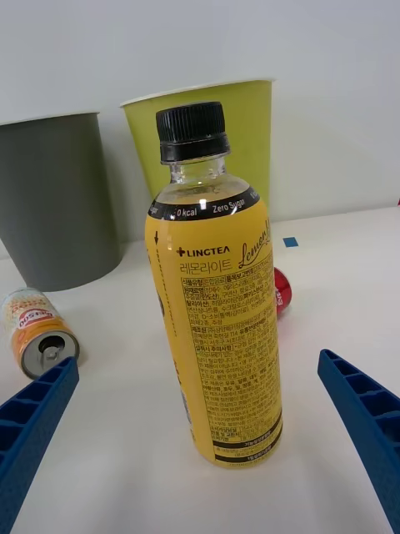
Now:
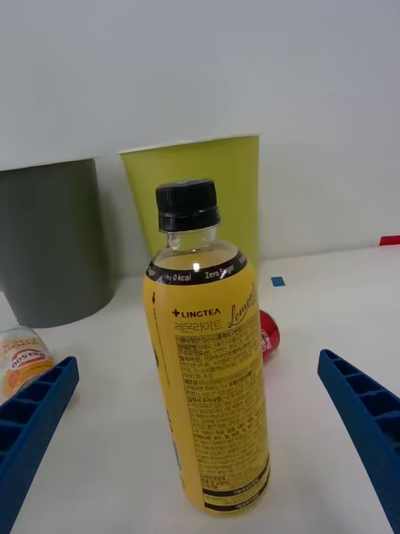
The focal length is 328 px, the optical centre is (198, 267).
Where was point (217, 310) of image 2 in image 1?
[226, 248]
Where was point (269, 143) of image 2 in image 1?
[282, 92]
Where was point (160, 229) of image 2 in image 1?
[162, 162]
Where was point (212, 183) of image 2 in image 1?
[219, 104]
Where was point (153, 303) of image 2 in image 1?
[156, 243]
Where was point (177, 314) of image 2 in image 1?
[182, 253]
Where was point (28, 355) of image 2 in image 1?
[35, 314]
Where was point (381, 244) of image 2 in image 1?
[398, 203]
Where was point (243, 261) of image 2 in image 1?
[255, 197]
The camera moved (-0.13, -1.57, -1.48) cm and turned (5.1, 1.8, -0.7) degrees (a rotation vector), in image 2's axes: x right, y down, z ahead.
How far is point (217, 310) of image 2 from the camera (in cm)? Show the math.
In image 1: (226, 248)
Lens distortion: small
Without the rotation = (226, 248) rotated by (-5.1, -1.8, 0.7) degrees = (216, 278)
Disparity in y = 278 − 310 = -32 px
Pixels from centre = 278 − 267 = 11 px
Depth = (focal length × move down − pixels from centre × move ahead) / disparity = (328 × (-1.57) − 11 × (-1.48)) / (-32) = (-514.96 − (-16.28)) / (-32) = -498.68 / (-32) = 15.6 cm
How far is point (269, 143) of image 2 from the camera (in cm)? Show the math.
In image 1: (282, 92)
Lens distortion: small
Without the rotation = (282, 92) rotated by (-5.1, -1.8, 0.7) degrees = (270, 130)
Disparity in y = 130 − 143 = -13 px
Pixels from centre = 130 − 267 = -137 px
Depth = (focal length × move down − pixels from centre × move ahead) / disparity = (328 × (-1.57) − (-137) × (-1.48)) / (-13) = (-514.96 − 202.76) / (-13) = -717.72 / (-13) = 55.2 cm
